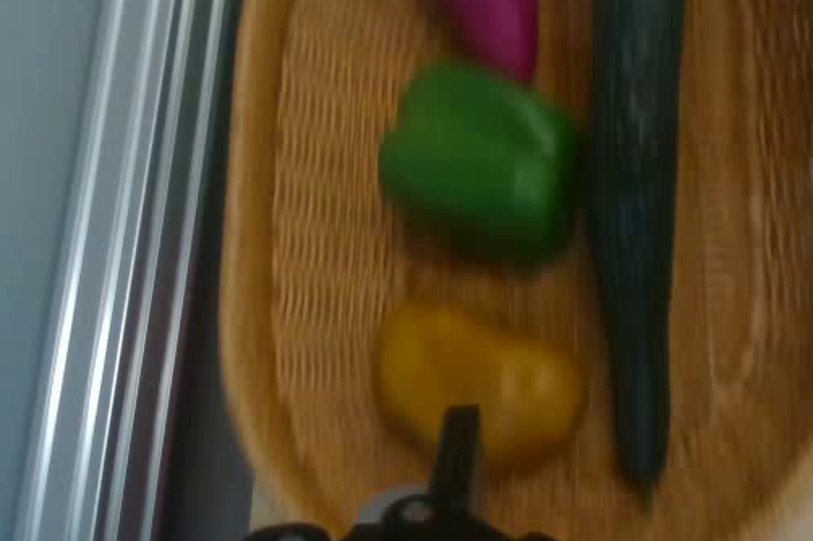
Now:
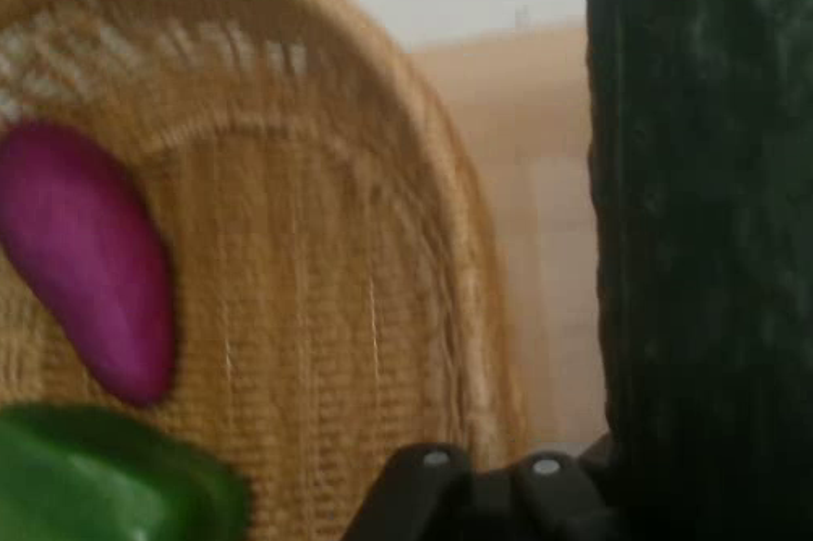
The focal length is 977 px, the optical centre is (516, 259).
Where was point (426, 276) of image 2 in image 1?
[746, 1]
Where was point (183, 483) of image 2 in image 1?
[566, 120]
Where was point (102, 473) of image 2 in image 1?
[518, 96]
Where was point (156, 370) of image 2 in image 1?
[527, 63]
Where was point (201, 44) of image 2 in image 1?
out of view
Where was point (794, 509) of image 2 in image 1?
out of view
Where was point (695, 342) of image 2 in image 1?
out of view
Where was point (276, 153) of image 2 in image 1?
out of view
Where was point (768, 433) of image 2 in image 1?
out of view
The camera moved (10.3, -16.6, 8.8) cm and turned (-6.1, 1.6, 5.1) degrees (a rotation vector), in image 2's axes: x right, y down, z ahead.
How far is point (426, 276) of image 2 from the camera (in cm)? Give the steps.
In image 1: (746, 1)
Lens distortion: small
Without the rotation = (746, 1) rotated by (6.1, -1.6, -5.1) degrees = (696, -131)
Parallax in y = -131 - 276 = -407 px
Pixels from centre = -131 - 259 = -390 px
Depth = (focal length × move down - pixels from centre × move ahead) / parallax = (977 × (-16.6) - (-390) × 8.8) / (-407) = (-16218.2 - (-3432)) / (-407) = -12786.2 / (-407) = 31.4 cm
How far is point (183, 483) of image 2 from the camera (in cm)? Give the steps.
In image 1: (566, 120)
Lens distortion: small
Without the rotation = (566, 120) rotated by (6.1, -1.6, -5.1) degrees = (522, 9)
Parallax in y = 9 - 483 = -474 px
Pixels from centre = 9 - 259 = -250 px
Depth = (focal length × move down - pixels from centre × move ahead) / parallax = (977 × (-16.6) - (-250) × 8.8) / (-474) = (-16218.2 - (-2200)) / (-474) = -14018.2 / (-474) = 29.6 cm
